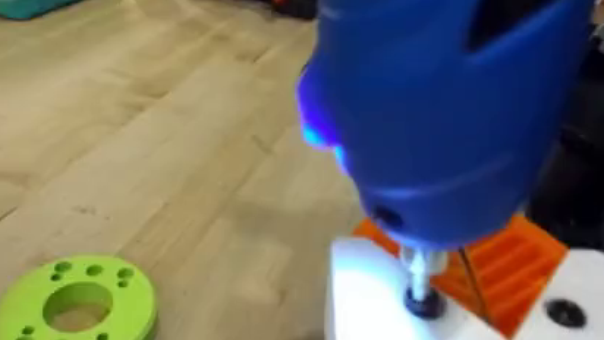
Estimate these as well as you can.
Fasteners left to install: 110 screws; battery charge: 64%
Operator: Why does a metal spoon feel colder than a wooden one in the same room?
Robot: Metal conducts heat away from your hand faster than wood does.
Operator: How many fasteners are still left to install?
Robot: 110 screws
Operator: Estimate the distance from the camera to point x=515, y=107. In cm, please.
Robot: 7.3
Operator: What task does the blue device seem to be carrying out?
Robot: It seems to be driving a screw into a white part.
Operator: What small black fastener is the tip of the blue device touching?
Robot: Screw
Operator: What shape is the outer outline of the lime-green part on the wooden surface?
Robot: Round
Operator: How far is the screwdriver at x=459, y=62 from me, looking through this camera in cm?
Robot: 6.8
